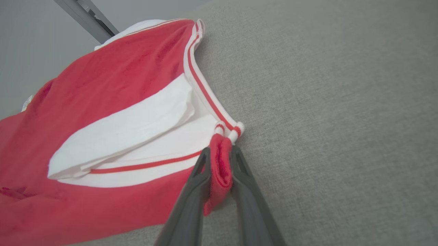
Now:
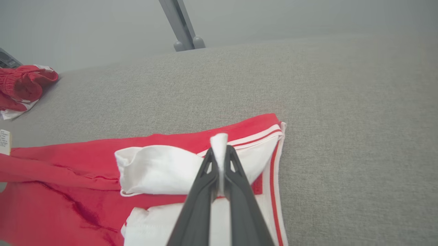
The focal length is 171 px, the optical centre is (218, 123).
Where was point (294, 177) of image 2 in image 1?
[254, 153]
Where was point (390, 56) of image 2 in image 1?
out of view
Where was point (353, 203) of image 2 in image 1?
[344, 160]
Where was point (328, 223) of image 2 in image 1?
[319, 202]
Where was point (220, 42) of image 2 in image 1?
hidden
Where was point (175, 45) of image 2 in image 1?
hidden
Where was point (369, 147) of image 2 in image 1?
[339, 77]
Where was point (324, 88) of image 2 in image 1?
[264, 30]
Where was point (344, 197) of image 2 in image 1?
[329, 155]
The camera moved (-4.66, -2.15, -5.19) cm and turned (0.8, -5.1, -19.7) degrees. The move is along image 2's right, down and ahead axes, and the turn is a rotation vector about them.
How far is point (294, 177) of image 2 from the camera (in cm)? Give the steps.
Match in image 1: (254, 153)
Lens distortion: small
With the camera's turn undone = (254, 153) rotated by (-0.8, 5.1, 19.7) degrees = (257, 169)
Shift in x = 257 - 294 = -37 px
Pixels from centre = 257 - 218 = 39 px
Depth = (focal length * move right - pixels from centre * move ahead) / shift = (171 * (-4.66) - 39 * (-5.19)) / (-37) = (-796.86 - (-202.41)) / (-37) = -594.45 / (-37) = 16.1 cm
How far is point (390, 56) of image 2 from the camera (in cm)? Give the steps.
Match in image 1: out of view, so can't triangulate
Estimated depth: about 22.3 cm
